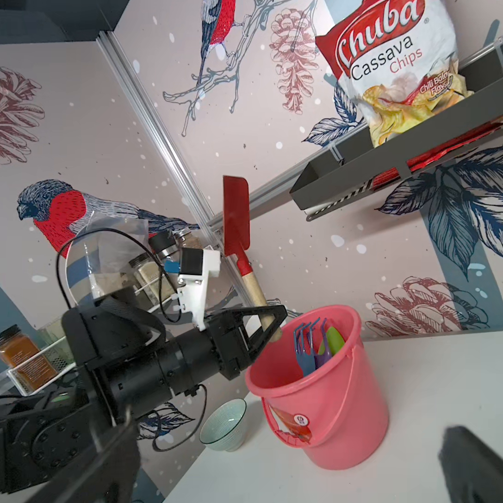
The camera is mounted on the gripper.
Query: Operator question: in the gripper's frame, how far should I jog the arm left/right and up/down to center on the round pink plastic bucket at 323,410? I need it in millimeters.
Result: Right 45 millimeters / down 278 millimeters
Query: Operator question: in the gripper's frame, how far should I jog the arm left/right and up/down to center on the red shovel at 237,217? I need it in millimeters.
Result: Left 68 millimeters / down 38 millimeters
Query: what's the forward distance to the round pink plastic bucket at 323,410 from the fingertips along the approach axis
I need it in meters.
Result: 0.242 meters
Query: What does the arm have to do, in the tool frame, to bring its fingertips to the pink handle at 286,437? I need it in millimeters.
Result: Left 8 millimeters / down 356 millimeters / forward 260 millimeters
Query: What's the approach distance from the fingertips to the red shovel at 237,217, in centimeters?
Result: 31.0 centimeters
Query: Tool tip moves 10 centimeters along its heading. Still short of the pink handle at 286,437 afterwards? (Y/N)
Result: Y
